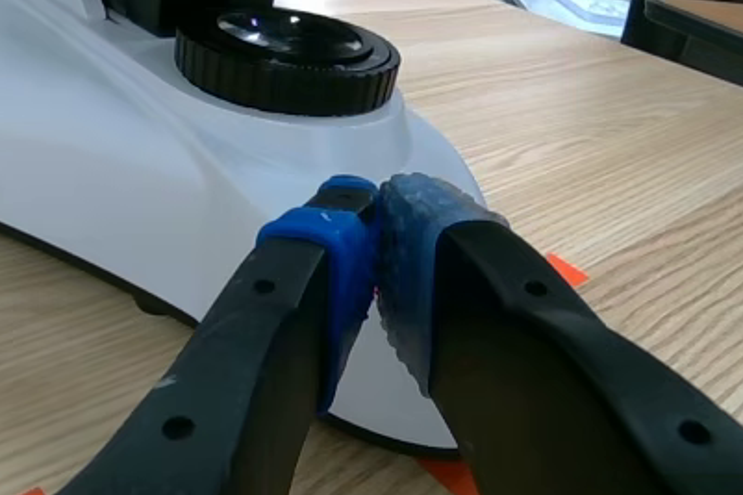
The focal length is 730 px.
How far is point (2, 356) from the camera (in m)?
0.199
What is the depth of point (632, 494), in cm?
7.8
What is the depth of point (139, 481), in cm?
7.3
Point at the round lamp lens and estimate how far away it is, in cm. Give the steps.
Pixel: (289, 50)
Edge pixels: (177, 42), (395, 83)
Apparent size = √((395 - 177)² + (83 - 42)²) = 222 px
Physical size ≈ 6.0 cm
Distance from the camera = focal length · physical size / apparent size = 730 · 6.0 / 222 = 19.7 cm
